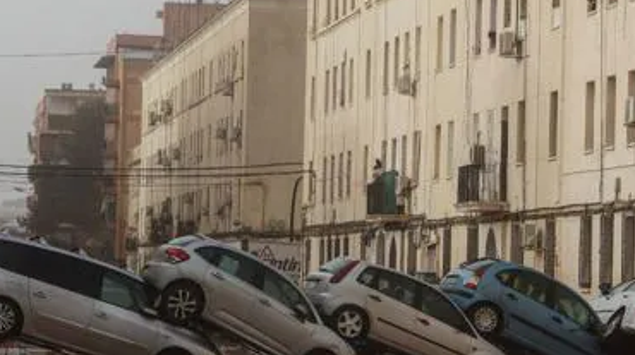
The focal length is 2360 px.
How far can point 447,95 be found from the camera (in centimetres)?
6805

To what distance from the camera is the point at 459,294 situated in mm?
40501

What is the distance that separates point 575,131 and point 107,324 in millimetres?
21778

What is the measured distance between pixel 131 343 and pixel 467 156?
100 ft

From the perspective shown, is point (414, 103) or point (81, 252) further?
point (414, 103)

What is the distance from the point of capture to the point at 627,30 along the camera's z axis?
5036 centimetres

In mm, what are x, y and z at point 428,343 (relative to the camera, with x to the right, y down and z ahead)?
(1768, 2658, 37664)

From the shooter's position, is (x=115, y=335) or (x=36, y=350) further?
(x=36, y=350)

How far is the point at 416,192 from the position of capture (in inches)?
2833

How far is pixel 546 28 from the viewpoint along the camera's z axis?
5713 cm

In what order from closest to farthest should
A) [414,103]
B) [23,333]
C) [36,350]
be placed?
[23,333] → [36,350] → [414,103]

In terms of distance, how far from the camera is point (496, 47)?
2434 inches

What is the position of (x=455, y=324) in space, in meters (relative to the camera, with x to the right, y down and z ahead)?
(2.22, 2.37, 37.91)

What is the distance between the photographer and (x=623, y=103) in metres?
50.6

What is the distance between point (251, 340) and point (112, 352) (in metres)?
2.28

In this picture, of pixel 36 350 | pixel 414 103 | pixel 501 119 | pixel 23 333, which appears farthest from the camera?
pixel 414 103

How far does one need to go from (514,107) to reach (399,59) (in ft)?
52.0

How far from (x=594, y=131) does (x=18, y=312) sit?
21.6m

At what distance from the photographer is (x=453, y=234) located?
216 feet

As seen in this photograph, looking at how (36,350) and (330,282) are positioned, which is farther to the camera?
(36,350)

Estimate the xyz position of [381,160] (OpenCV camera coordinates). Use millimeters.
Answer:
(2117, -565, 77504)

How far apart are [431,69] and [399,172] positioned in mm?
5087

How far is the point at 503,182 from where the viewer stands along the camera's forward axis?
199ft
